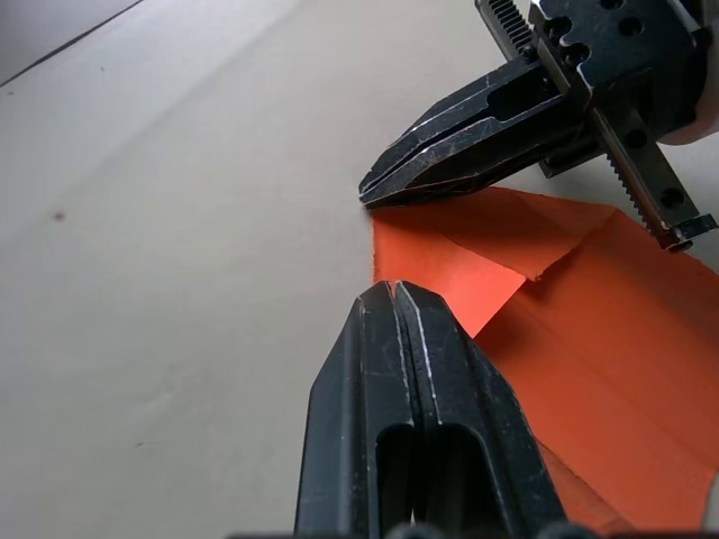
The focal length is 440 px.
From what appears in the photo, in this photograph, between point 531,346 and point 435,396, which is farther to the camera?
point 531,346

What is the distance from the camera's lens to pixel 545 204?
6.22 inches

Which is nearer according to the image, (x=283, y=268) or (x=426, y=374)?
(x=426, y=374)

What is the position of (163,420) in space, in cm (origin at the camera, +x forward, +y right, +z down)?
(10.6, -4.7, 3.7)

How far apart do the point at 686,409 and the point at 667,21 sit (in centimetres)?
10.5

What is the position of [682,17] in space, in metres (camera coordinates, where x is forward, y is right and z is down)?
(0.113, 0.083, -0.065)

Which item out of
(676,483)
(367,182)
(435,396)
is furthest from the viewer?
(367,182)

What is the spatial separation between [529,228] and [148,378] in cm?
12.5

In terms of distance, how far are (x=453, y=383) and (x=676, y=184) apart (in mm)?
98

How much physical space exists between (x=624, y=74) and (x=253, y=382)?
0.12 meters

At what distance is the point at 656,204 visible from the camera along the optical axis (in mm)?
116

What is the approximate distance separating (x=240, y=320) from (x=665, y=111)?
0.14m

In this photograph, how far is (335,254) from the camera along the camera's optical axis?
0.450 feet

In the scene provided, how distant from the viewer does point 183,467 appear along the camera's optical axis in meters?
0.10

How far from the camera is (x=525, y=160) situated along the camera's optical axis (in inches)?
5.34

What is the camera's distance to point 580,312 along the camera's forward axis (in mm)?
134

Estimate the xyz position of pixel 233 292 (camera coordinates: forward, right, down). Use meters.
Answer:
(0.126, -0.036, 0.007)

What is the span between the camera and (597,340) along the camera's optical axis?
0.13 metres

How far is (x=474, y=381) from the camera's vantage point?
0.07m

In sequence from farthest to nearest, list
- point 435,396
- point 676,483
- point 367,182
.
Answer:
point 367,182 → point 676,483 → point 435,396

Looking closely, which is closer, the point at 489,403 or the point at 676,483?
the point at 489,403

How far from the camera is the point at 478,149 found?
0.429 feet

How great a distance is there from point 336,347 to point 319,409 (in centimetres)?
1.3
